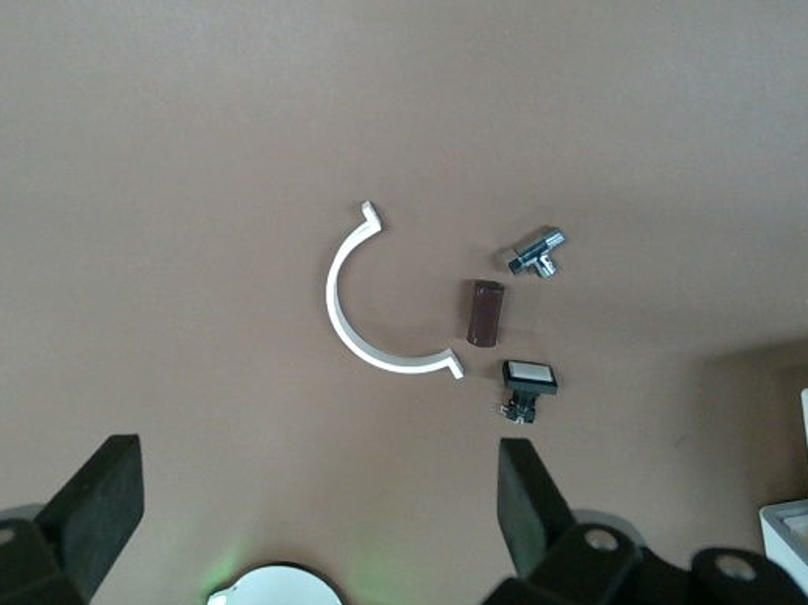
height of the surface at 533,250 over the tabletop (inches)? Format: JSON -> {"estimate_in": 0.6}
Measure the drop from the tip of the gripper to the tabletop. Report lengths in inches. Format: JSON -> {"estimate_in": 17.6}
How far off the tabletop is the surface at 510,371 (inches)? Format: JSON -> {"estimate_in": 0.7}
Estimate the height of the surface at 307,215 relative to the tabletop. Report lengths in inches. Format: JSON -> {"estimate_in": 0.0}
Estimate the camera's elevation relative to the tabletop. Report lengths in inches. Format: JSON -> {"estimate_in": 23.2}
